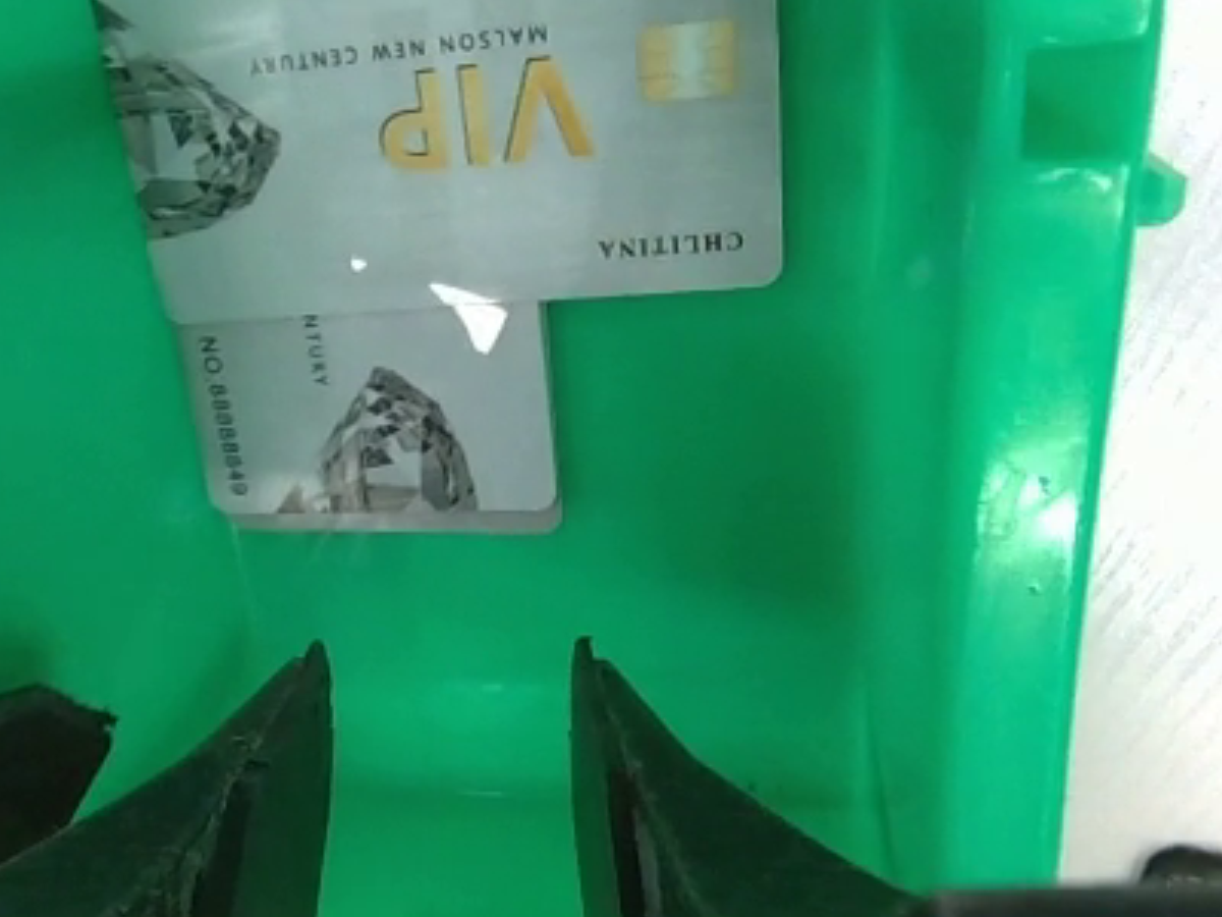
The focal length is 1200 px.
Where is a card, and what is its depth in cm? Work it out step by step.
Pixel: (471, 62)
Endpoints: (118, 102), (778, 42)
Apparent span = √((778 − 118)² + (102 − 42)²) = 663 px
Real span ≈ 8.9 cm
Depth = focal length × real span / apparent span = 1200 × 8.9 / 663 = 16.1 cm
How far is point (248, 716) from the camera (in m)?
0.123
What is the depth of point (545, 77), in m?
0.153
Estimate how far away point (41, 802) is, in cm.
13.4
